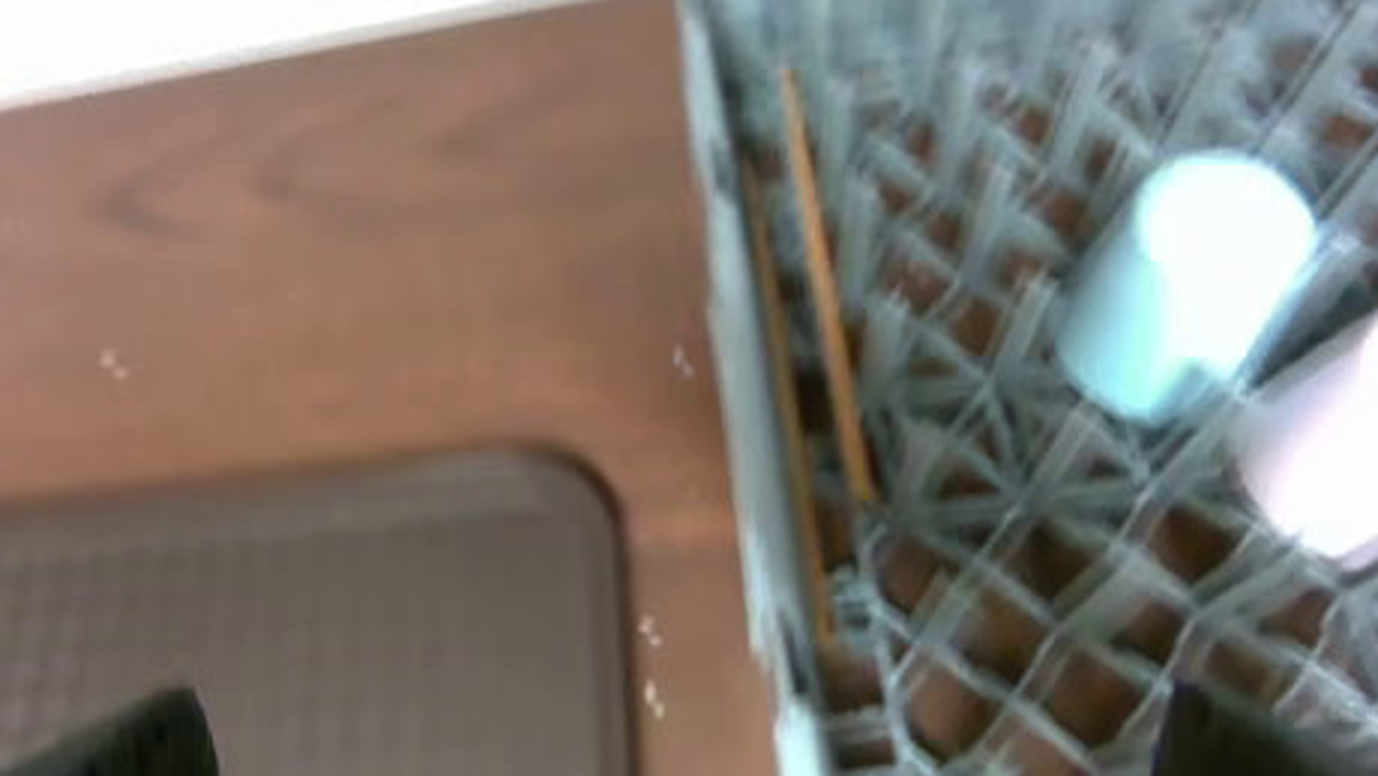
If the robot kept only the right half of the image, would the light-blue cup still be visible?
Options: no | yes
yes
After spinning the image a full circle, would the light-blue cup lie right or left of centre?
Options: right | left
right
